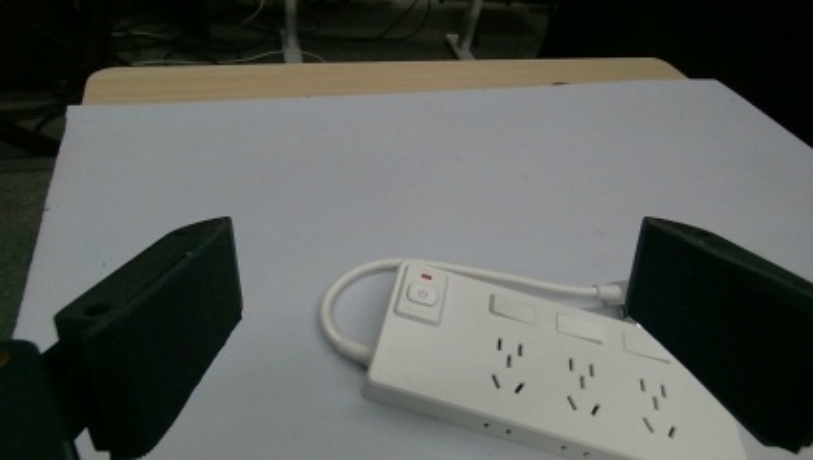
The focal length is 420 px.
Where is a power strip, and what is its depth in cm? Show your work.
Location: (501, 361)
Edges: (383, 327), (736, 431)
Size in the image = sqrt((736 - 383)^2 + (431 - 327)^2) = 368 px
Real size: about 21.2 cm
Depth = focal length * real size / size in the image = 420 * 21.2 / 368 = 24.2 cm
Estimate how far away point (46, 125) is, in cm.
130.9
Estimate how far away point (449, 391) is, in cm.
22.7
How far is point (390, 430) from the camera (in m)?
0.233
